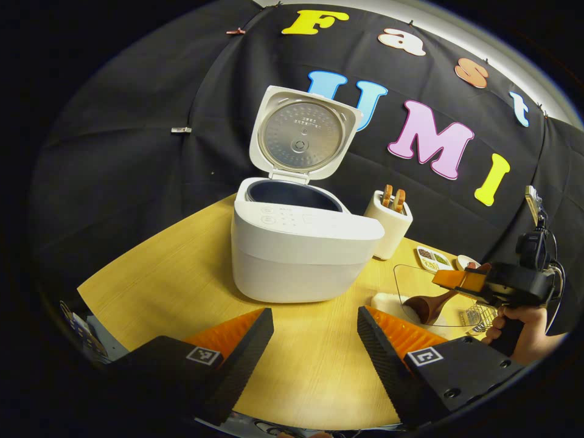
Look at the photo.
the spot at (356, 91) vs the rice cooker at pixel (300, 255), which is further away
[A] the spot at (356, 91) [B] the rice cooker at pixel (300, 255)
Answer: [A]
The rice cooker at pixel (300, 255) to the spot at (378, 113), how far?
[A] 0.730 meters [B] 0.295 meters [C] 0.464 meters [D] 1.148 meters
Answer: [A]
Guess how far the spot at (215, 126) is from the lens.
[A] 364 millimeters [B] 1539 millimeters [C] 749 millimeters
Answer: [C]
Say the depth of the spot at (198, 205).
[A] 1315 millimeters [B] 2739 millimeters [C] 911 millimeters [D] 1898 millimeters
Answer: [C]
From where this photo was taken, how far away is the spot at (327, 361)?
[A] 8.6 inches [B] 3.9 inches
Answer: [A]
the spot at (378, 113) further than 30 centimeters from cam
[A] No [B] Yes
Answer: [B]
